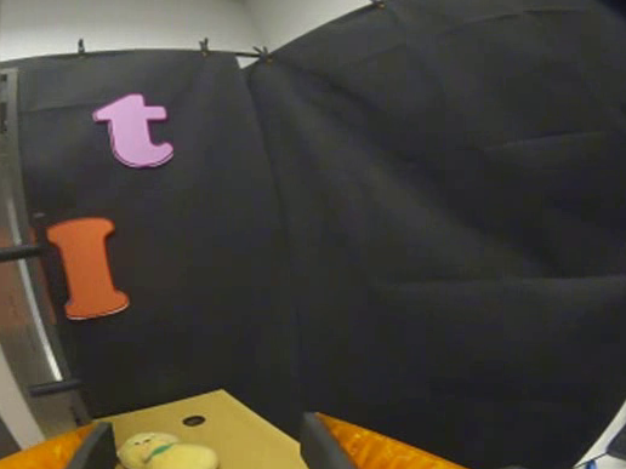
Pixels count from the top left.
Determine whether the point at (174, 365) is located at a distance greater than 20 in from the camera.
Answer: Yep
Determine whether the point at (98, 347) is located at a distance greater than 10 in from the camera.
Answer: Yep
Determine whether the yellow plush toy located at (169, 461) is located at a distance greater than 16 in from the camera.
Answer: Yep
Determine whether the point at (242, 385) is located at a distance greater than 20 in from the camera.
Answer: Yep
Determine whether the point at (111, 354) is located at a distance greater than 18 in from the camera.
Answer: Yep
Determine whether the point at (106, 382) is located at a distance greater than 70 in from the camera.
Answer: Nope
